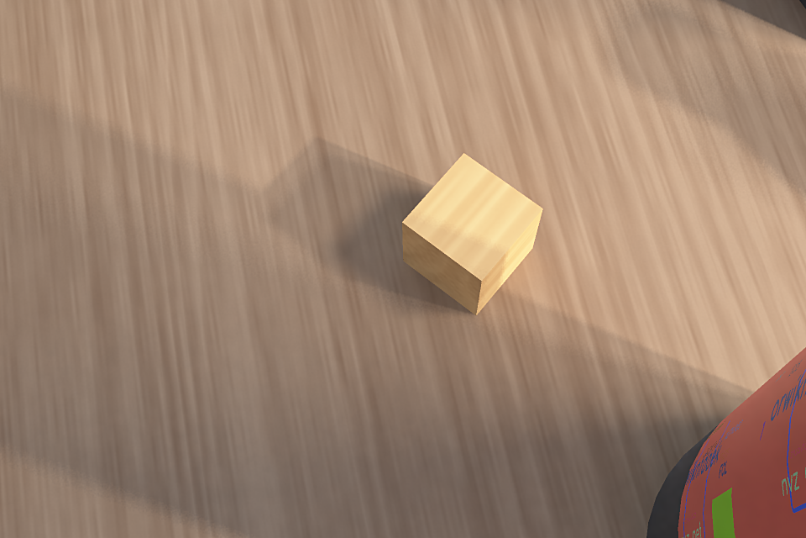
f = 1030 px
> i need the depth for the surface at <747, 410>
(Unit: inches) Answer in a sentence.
The distance from the camera to the surface at <747, 410> is 8.8 inches.
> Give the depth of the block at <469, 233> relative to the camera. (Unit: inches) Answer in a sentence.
From the viewpoint of this photo, the block at <469, 233> is 11.7 inches away.
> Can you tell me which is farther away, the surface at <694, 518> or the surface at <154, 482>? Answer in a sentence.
Out of the surface at <694, 518> and the surface at <154, 482>, the one further from the camera is the surface at <154, 482>.
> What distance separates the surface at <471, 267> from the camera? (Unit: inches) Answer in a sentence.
The z-distance from the camera to the surface at <471, 267> is 11.6 inches.
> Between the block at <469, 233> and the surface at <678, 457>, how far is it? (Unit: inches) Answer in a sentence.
From the surface at <678, 457> to the block at <469, 233> it is 3.5 inches.
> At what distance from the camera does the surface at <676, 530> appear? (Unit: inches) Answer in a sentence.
The picture puts the surface at <676, 530> at a depth of 10.1 inches.
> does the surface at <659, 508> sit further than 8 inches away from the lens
yes
